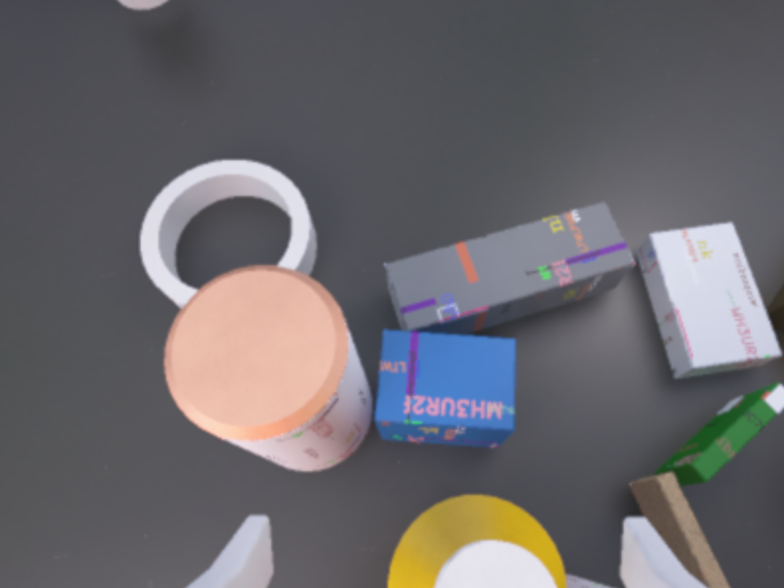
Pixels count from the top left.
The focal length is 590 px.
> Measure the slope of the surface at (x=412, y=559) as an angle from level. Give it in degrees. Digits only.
65
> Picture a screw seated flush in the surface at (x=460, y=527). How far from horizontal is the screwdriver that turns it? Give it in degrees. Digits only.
25
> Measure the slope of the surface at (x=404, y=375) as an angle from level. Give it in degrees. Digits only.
0
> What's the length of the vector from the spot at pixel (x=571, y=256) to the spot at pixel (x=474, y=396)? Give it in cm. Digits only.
10.2
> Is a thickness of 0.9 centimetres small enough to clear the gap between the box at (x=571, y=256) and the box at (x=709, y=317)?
Yep
